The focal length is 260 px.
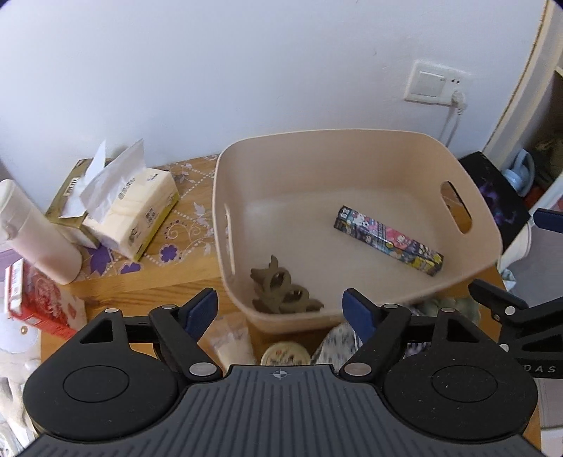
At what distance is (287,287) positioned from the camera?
28.1 cm

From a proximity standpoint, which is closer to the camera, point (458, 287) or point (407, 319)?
point (407, 319)

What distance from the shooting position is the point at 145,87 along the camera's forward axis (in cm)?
29.8

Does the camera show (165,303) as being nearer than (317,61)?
Yes

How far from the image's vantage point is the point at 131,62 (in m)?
0.258

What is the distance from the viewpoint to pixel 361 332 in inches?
4.42

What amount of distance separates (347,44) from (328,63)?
4.5 cm

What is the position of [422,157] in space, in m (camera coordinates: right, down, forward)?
(0.198, -0.101, 0.321)

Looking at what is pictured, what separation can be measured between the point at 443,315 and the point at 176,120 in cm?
40.9

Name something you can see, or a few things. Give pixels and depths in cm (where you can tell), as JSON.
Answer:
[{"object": "red box", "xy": [39, 302]}, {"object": "white bottle", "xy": [39, 232]}, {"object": "wall socket", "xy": [435, 84], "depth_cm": 38.4}, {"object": "beige plastic basket", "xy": [468, 267]}, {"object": "round tin", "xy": [285, 353], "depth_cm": 25.0}, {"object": "long cartoon-printed box", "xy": [387, 244], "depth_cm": 32.1}]

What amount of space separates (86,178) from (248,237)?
0.890 feet

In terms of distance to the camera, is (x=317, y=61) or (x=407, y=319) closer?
(x=407, y=319)

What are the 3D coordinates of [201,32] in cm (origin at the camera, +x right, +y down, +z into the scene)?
(-10.2, -25.4, 25.8)

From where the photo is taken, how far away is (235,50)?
0.293m

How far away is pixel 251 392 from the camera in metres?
0.053

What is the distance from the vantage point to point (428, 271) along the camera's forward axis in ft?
1.023

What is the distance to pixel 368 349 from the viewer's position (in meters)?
0.070

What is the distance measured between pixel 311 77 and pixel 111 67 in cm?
29.7
